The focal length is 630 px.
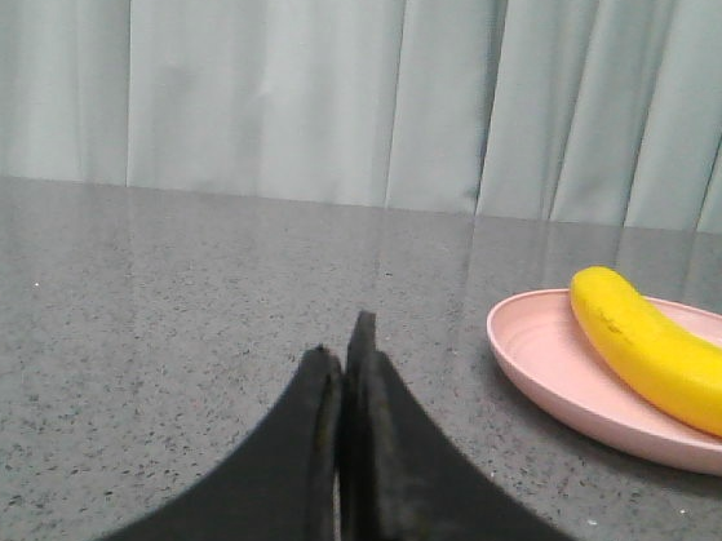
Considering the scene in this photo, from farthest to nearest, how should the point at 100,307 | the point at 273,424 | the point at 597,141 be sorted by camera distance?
the point at 597,141 > the point at 100,307 > the point at 273,424

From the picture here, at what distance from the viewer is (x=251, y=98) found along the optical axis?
0.741m

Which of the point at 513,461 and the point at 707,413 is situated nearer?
the point at 513,461

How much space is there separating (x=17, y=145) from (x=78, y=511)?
0.636 metres

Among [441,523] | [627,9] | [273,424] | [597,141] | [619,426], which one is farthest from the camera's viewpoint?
[597,141]

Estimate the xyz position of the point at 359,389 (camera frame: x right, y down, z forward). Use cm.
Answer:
(0.0, 2.0, 10.9)

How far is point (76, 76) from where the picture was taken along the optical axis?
72.3 cm

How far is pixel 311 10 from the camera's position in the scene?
2.335 ft

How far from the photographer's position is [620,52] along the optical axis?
0.744 meters

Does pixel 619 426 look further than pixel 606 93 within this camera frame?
No

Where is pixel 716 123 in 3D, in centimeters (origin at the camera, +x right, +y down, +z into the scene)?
(42.9, -17.8, 77.3)

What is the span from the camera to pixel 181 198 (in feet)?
2.430

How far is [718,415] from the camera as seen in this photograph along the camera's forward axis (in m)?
0.315

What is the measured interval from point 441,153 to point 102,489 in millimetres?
597

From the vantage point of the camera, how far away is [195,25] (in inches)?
27.93

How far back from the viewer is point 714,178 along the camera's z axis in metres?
0.798

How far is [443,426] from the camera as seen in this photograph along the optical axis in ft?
1.048

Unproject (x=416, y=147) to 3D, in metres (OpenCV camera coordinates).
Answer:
(0.067, -0.149, 0.766)

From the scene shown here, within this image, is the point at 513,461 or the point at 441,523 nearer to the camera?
the point at 441,523

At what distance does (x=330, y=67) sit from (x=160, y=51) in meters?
0.193

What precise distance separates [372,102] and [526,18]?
0.641 ft

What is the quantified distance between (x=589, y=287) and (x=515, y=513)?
1.220 feet

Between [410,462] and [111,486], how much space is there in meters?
0.219
